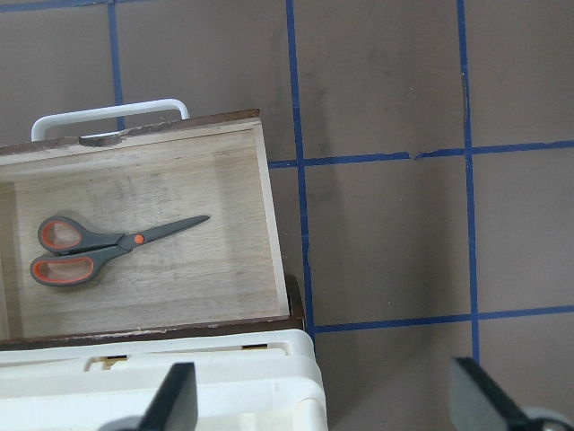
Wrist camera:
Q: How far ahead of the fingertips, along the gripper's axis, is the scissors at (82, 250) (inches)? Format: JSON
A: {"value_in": 11.8}
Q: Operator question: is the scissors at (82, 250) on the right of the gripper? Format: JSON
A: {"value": false}
